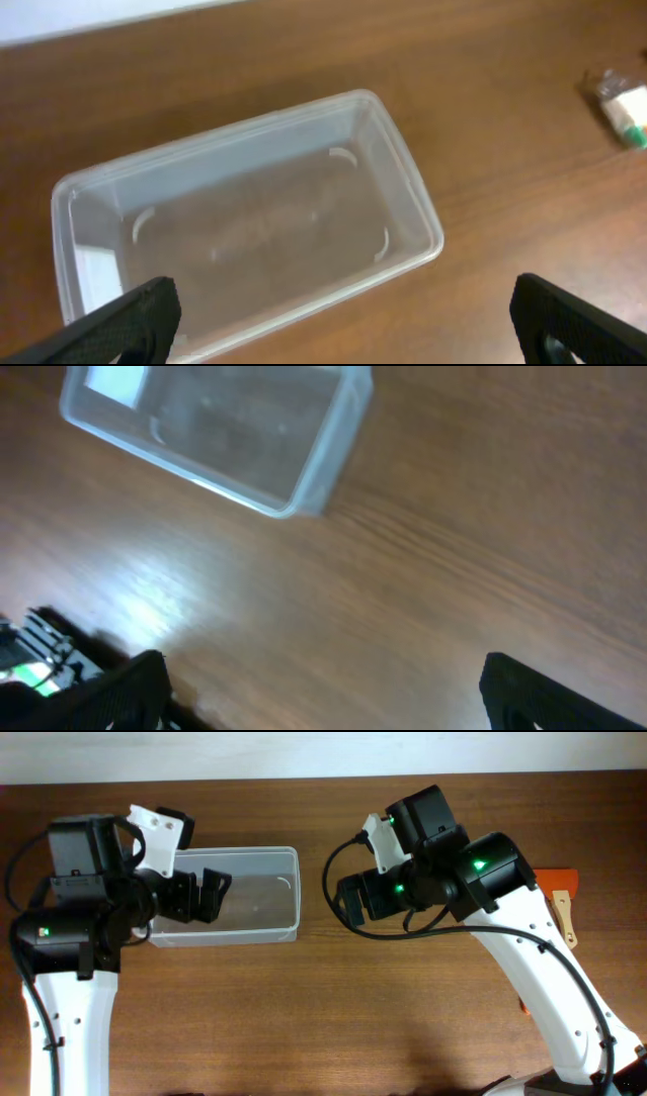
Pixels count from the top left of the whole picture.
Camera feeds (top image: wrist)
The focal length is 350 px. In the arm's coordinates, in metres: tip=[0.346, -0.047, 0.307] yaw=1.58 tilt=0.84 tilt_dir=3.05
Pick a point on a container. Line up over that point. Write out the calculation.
Container: pixel (417, 191)
Going straight down, the gripper lands at: (318, 303)
Error right in the picture ≈ 0.094 m
Error up in the picture ≈ 0.105 m
Picture right, in the arm's axes = (cos(yaw), sin(yaw)) = (cos(1.58), sin(1.58)) = (-0.009, 1.000)
Picture up, in the arm's axes = (-sin(yaw), cos(yaw)) = (-1.000, -0.009)
Move = error right × picture right + error up × picture up = 0.094 × (-0.009, 1.000) + 0.105 × (-1.000, -0.009) = (-0.106, 0.093) m
Target = tip + move = (0.346, -0.047) + (-0.106, 0.093) = (0.240, 0.046) m
Length of the move = √((-0.106)² + 0.093²) = 0.141 m
Lined up already (within 0.02 m)? 0.141 ≥ 0.02, so no
